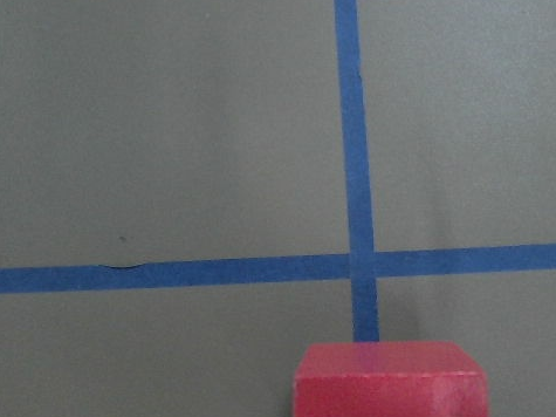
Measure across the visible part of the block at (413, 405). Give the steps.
Actual size ≈ 5.1 cm
Endpoints: (294, 405), (487, 405)
Size in the image = 487 - 294 = 193 px
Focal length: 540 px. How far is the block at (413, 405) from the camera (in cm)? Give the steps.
Depth = focal length × actual size / size in the image = 540 × 5.1 / 193 = 14.3 cm
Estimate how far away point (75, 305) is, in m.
0.217
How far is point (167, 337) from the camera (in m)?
0.213
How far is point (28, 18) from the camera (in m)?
0.247
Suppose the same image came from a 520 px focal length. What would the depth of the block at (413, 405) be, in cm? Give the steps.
Depth = focal length × actual size / size in the image = 520 × 5.1 / 193 = 13.7 cm
